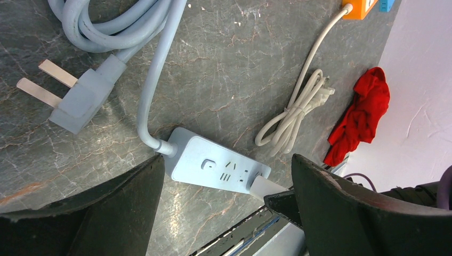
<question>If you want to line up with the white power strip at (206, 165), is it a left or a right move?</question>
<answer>Going by the photo, left.</answer>
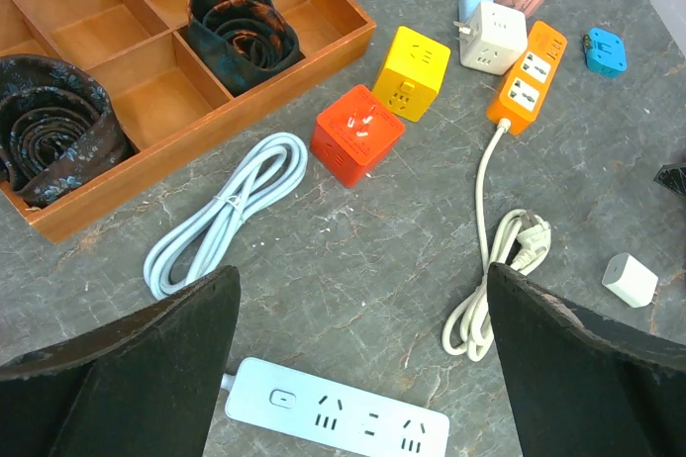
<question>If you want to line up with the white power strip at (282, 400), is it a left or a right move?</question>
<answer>Going by the photo, left.</answer>
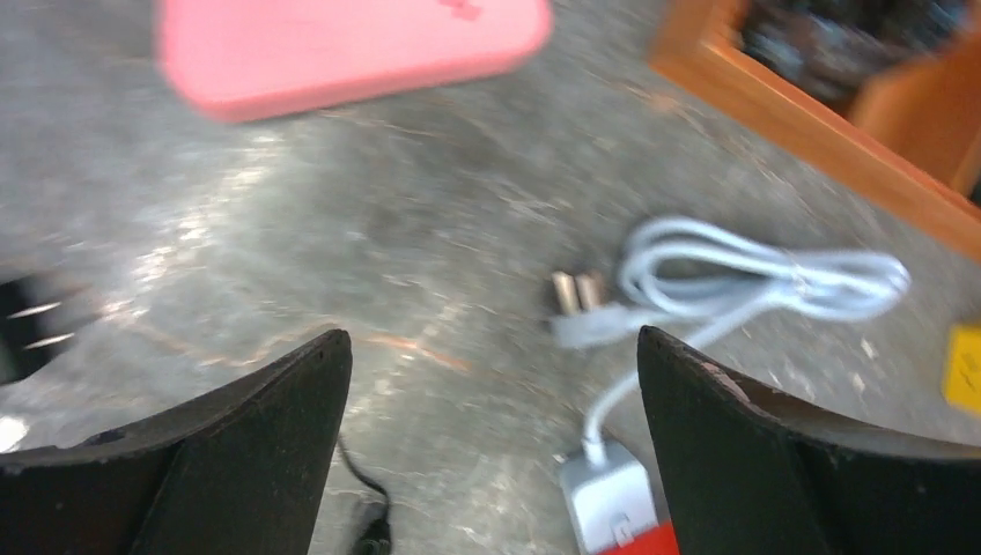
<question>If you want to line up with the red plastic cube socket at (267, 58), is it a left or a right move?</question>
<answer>Going by the photo, left.</answer>
